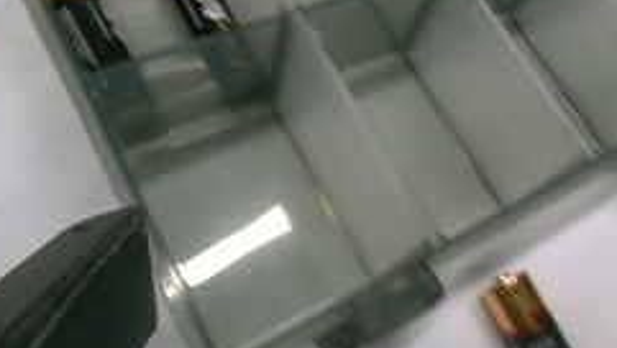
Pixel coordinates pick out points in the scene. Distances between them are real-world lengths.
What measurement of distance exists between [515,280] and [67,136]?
4.98 inches

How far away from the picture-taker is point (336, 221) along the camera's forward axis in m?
0.154

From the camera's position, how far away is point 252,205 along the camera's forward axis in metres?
0.152

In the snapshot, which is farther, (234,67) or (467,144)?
(467,144)

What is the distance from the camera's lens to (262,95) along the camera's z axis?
0.161m

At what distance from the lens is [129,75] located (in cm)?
11.8

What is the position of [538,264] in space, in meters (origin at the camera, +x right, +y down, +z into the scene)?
(0.070, 0.027, 0.163)

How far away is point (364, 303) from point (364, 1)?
75 millimetres

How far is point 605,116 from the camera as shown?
0.177m

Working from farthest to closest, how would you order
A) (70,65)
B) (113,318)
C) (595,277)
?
(595,277), (70,65), (113,318)

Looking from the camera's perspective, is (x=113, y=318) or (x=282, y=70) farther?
(x=282, y=70)

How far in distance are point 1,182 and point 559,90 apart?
17.2cm

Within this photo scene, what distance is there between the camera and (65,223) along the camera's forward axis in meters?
0.142

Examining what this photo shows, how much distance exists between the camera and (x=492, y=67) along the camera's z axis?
0.482ft

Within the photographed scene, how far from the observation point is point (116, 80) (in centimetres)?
11.8

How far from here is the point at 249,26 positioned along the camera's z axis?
0.127m

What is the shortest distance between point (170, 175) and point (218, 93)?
26 mm

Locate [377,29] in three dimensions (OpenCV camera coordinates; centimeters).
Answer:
(2.0, -4.1, 15.7)

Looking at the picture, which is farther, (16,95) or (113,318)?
(16,95)

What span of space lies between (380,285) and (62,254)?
0.193 ft

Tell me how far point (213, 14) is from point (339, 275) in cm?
7.9

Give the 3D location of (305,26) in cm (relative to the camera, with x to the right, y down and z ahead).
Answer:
(0.0, -3.3, 12.7)

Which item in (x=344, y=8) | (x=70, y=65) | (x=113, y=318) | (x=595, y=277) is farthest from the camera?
(x=595, y=277)
